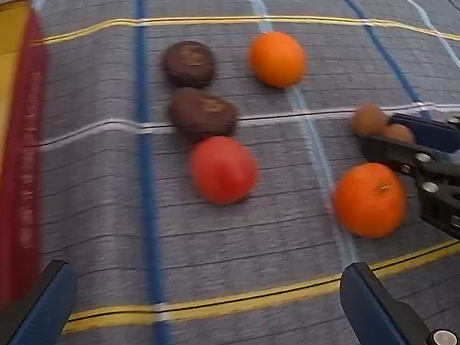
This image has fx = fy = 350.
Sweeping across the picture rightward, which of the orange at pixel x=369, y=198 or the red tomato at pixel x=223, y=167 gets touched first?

the red tomato

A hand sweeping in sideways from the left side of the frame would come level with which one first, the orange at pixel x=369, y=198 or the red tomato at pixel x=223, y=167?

the red tomato

